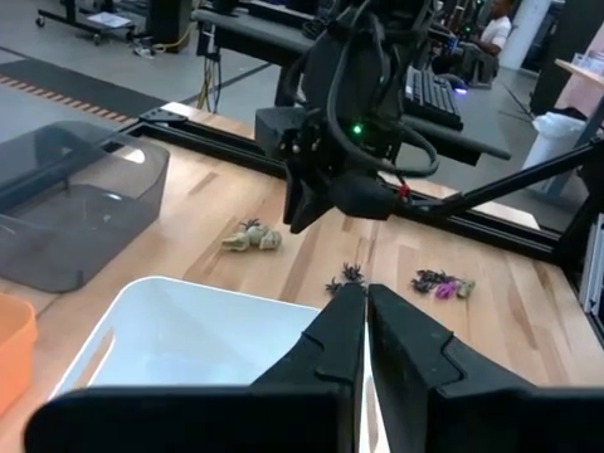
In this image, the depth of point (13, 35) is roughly 360 cm.
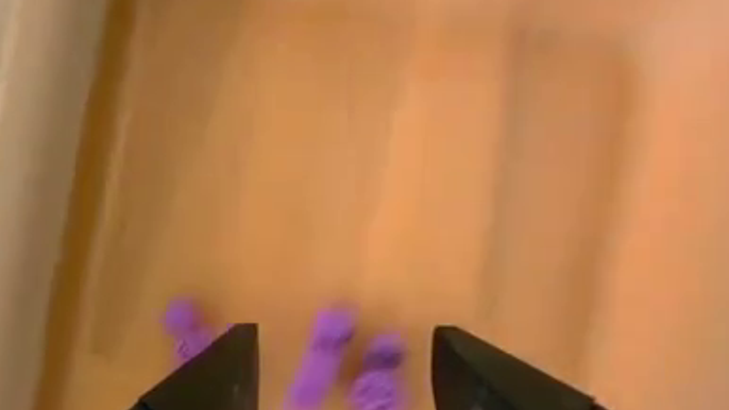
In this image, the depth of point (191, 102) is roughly 20 cm.
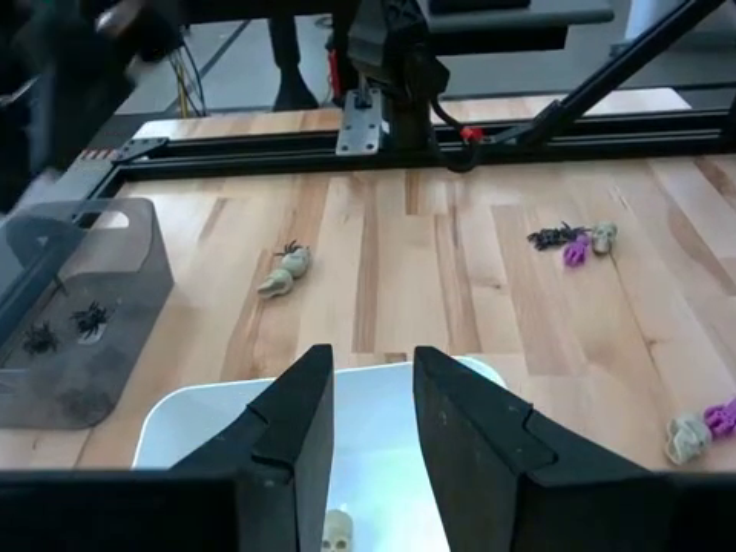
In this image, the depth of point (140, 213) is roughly 43 cm.
